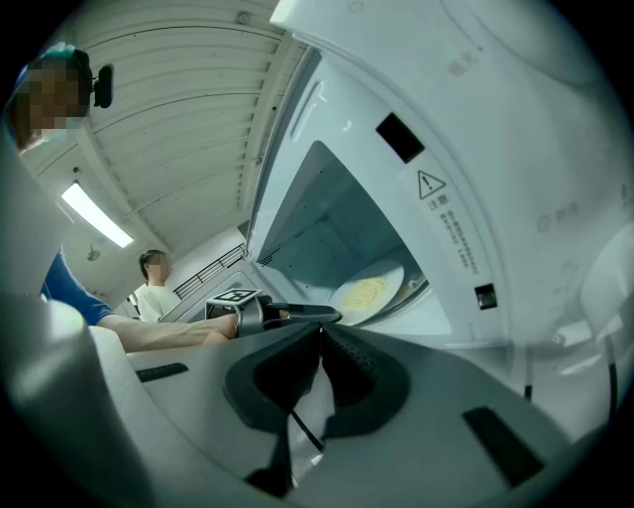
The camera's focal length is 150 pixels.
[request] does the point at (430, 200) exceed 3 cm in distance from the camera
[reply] yep
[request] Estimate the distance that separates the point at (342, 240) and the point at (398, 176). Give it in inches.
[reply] About 15.1 in, straight-line.
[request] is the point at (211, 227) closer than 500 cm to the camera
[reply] yep
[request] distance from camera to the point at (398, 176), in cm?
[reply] Depth: 6.3 cm.
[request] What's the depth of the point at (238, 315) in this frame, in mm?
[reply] Close to 152 mm.
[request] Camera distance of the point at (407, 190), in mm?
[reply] Somewhere near 64 mm.
